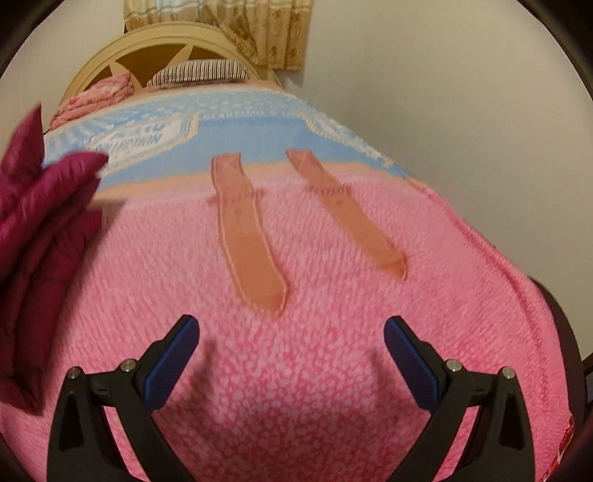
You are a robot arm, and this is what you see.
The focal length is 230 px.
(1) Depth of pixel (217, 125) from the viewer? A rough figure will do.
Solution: 43 centimeters
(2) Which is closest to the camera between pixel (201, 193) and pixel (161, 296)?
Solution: Pixel (161, 296)
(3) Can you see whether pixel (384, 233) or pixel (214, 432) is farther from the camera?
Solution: Pixel (384, 233)
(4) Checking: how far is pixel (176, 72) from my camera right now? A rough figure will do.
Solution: 91 centimeters
